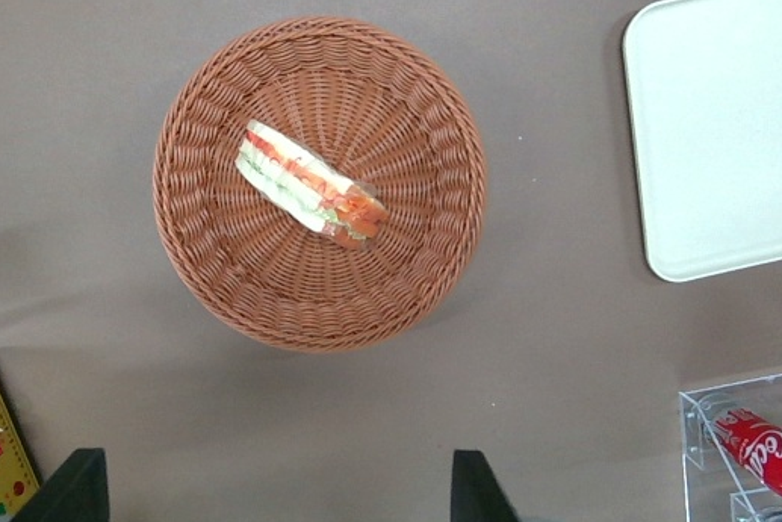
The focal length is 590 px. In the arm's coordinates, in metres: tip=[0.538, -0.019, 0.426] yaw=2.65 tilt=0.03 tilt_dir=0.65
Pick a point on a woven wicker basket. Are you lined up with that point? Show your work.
Woven wicker basket: at (345, 88)
Where the gripper would land: (318, 242)
Gap right in the image ≈ 0.027 m
Gap up in the image ≈ 0.143 m
Image right, in the arm's axes = (cos(yaw), sin(yaw)) = (cos(2.65), sin(2.65)) = (-0.882, 0.472)
Image up, in the arm's axes = (-sin(yaw), cos(yaw)) = (-0.472, -0.882)
Move = gap right * image right + gap up * image up = 0.027 * (-0.882, 0.472) + 0.143 * (-0.472, -0.882) = (-0.091, -0.113) m
New position = tip + move = (0.538, -0.019) + (-0.091, -0.113) = (0.447, -0.132) m
Distance to move = sqrt((-0.091)^2 + (-0.113)^2) = 0.145 m
Lined up (within 0.02 m)? 0.145 >= 0.02, so no
